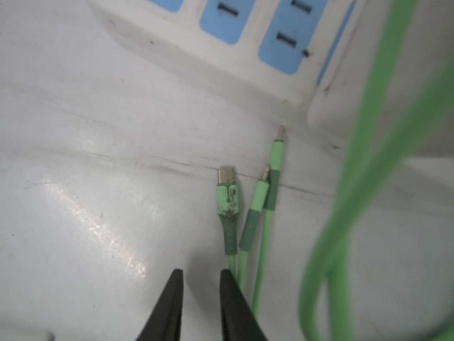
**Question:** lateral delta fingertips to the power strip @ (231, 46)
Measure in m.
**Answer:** right by 0.010

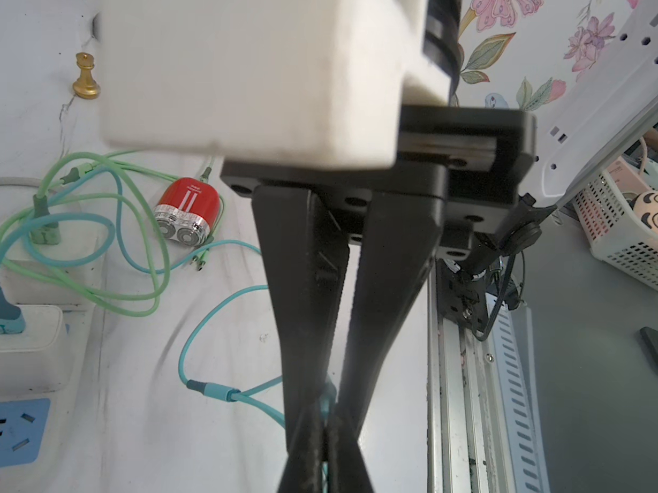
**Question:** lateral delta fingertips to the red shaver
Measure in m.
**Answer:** left by 0.139

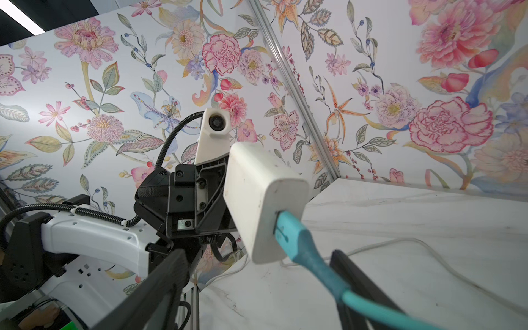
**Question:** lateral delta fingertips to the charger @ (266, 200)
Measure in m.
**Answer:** right by 0.003

